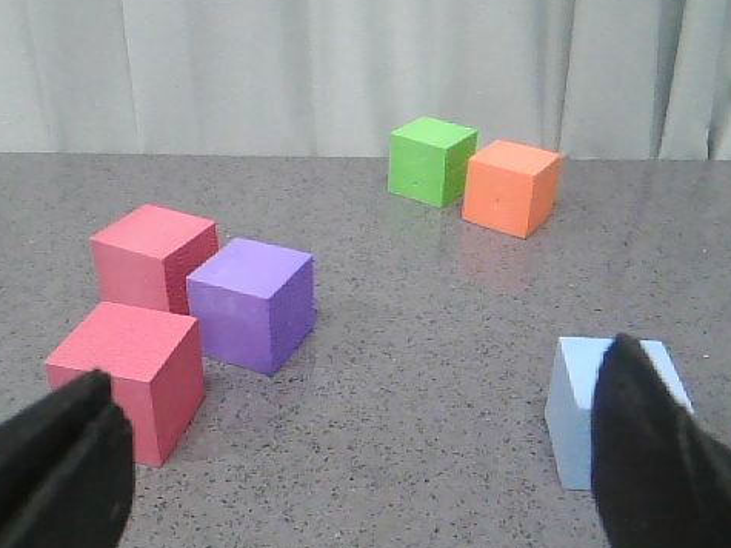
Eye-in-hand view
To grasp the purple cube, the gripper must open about 3.6 inches.
